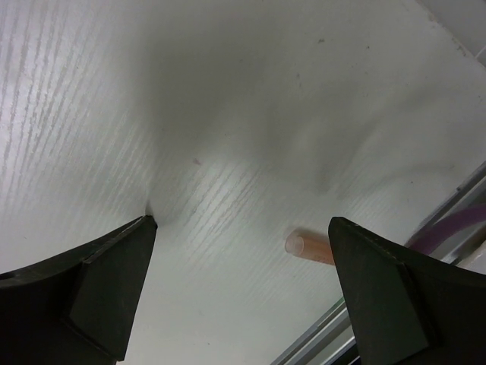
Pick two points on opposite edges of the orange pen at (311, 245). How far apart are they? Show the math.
Actual span ≈ 1.6 cm
Opposite edges: (308, 259), (315, 232)
Apparent span = √((315 − 308)² + (259 − 232)²) = 28 px
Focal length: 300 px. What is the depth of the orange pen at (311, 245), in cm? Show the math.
Distance = focal length × actual span / apparent span = 300 × 1.6 / 28 = 17.1 cm
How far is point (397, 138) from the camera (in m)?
0.146
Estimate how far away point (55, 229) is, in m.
0.142
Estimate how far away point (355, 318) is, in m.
0.115
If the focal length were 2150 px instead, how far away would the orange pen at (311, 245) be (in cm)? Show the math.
Distance = focal length × actual span / apparent span = 2150 × 1.6 / 28 = 122.9 cm
